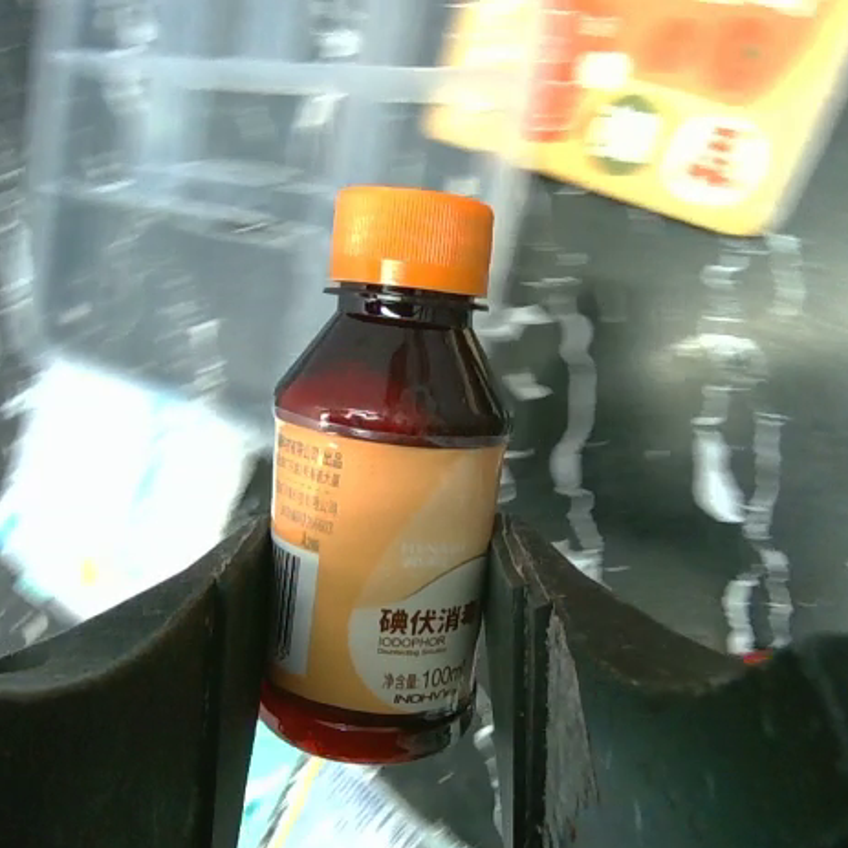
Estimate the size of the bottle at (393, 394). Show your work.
Real size ≈ 9.5 cm
Opposite edges: (377, 763), (402, 188)
Size in pixels = √((402 - 377)² + (763 - 188)²) = 576 px
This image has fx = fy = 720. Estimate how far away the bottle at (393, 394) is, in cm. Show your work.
Depth = focal length · real size / size in pixels = 720 · 9.5 / 576 = 11.9 cm
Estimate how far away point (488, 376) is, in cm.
12.6
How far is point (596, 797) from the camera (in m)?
0.064
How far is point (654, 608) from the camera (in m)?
0.218
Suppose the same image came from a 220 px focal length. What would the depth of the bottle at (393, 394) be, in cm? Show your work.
Depth = focal length · real size / size in pixels = 220 · 9.5 / 576 = 3.6 cm
